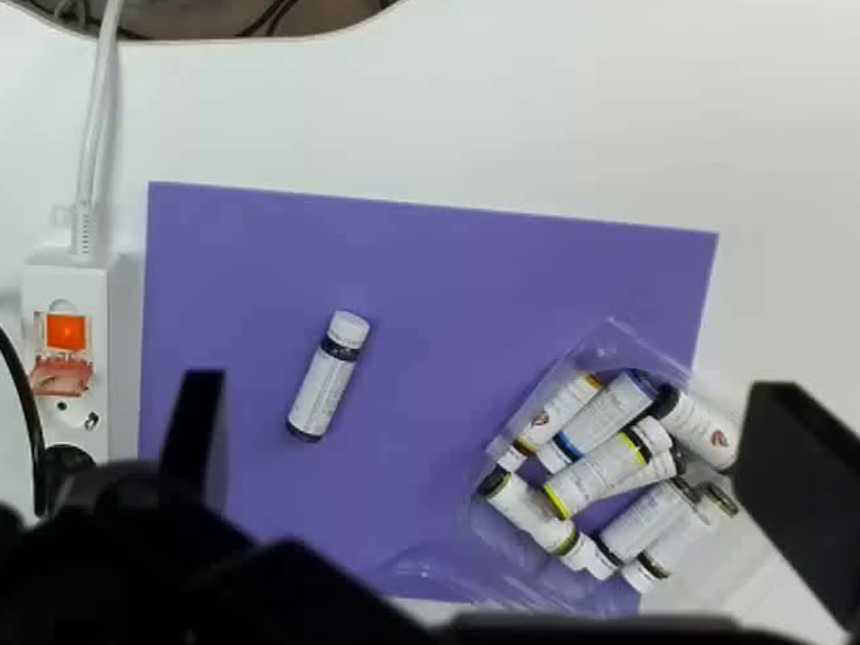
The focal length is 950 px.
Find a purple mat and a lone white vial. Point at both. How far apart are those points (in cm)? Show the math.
Purple mat: pixel (253, 245), depth ≈ 54.9 cm
Lone white vial: pixel (324, 377), depth ≈ 54.8 cm
Gap in the image plane ≈ 8.7 cm
Depth gap = 54.9 − 54.8 = 0.1 cm
Total distance = √(gap in the image plane² + depth gap²) = √(8.7² + 0.1²) = 8.7 cm
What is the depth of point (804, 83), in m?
0.52
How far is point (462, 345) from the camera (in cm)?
56.3
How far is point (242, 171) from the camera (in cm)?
53.6
